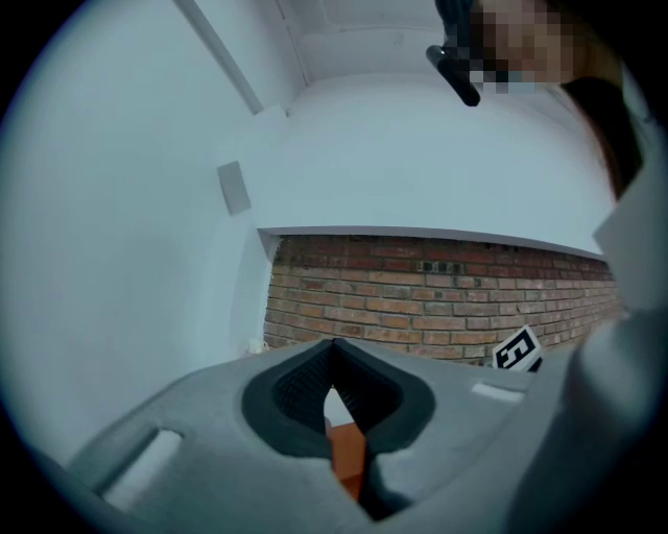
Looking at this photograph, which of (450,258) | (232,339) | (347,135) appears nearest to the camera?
(232,339)

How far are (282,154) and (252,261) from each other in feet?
2.023

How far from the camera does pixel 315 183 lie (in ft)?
2.139

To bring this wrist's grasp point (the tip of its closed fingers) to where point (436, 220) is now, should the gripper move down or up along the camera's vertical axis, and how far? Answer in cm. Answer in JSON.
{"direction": "up", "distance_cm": 21.6}

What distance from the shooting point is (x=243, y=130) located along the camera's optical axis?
60.2 centimetres

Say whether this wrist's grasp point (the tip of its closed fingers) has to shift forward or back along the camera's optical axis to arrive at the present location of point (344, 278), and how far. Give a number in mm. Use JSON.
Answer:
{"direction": "forward", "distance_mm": 577}

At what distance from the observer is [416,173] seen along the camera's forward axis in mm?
557

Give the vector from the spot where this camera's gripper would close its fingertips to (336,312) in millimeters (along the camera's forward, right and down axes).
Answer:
(549, 3, 150)

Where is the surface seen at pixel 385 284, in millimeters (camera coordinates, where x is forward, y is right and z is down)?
(641, 217, 80)

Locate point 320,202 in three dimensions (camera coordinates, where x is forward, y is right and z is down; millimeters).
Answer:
(622, -53, -257)

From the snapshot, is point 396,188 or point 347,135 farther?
point 347,135

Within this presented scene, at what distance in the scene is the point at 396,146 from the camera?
0.610 metres

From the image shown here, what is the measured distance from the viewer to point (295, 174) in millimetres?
692

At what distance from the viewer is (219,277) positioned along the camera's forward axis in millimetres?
589

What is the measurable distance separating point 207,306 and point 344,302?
0.588 meters

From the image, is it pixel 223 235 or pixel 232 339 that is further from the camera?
pixel 223 235

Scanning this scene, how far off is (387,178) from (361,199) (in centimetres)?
14.9

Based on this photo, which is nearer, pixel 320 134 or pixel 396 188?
pixel 396 188

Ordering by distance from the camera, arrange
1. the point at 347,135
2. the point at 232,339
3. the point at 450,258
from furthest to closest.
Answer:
the point at 347,135, the point at 450,258, the point at 232,339

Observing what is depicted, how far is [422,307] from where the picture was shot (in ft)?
1.914

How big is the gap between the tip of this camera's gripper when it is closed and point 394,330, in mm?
572

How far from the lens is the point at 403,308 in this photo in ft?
1.972

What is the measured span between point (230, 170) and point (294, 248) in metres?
0.470

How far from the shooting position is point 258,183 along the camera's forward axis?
2.146ft

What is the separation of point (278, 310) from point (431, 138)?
1.145 m

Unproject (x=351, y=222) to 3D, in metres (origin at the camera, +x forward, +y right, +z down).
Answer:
(0.574, 0.064, -0.159)

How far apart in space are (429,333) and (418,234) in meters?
0.402
